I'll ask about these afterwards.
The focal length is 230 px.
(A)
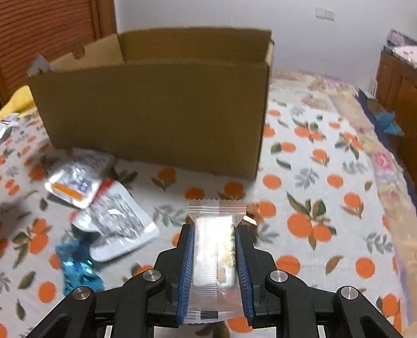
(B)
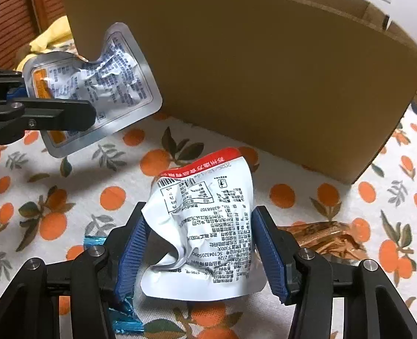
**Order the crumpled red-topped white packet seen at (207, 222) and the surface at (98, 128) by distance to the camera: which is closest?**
The closer one is the crumpled red-topped white packet seen at (207, 222).

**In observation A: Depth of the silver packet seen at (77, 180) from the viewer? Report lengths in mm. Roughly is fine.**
About 233 millimeters.

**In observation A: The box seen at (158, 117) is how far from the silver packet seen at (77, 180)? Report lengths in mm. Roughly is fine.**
I get 118 millimeters.

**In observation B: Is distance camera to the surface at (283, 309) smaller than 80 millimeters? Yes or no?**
no

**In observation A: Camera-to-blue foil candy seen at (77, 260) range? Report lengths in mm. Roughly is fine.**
154 millimeters or so.

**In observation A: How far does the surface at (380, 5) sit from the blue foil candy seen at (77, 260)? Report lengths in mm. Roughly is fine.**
About 2394 millimeters.

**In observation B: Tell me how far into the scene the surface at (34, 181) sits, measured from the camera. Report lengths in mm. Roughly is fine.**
Looks like 158 millimeters.

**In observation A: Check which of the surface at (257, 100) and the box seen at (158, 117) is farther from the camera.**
The farther one is the box seen at (158, 117).

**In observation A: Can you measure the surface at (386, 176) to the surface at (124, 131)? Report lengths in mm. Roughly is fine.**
My estimate is 778 millimeters.

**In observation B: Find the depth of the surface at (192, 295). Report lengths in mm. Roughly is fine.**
95 millimeters.

